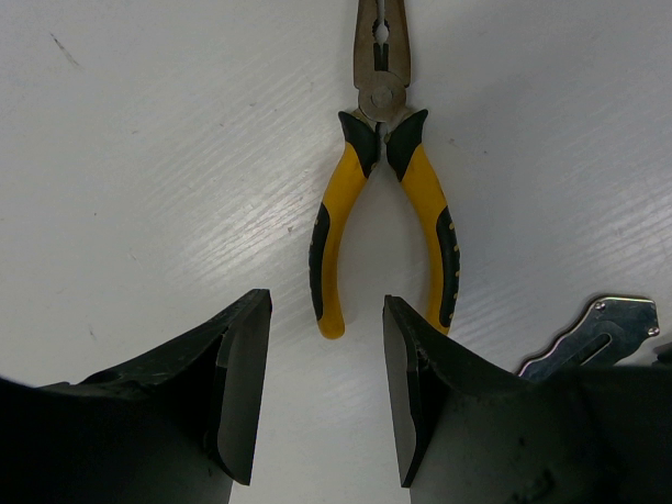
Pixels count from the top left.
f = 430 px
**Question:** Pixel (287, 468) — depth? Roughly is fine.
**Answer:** 0.23 m

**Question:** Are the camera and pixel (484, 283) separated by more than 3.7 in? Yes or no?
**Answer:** yes

